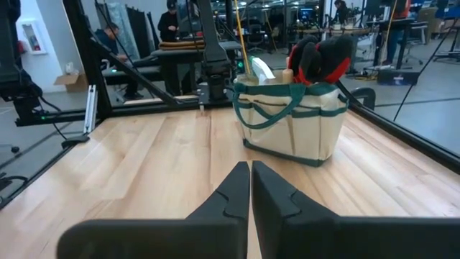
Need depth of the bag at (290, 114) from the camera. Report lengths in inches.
About 14.9 inches from the camera.

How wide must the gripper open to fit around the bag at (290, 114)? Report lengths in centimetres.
About 17.3 centimetres.

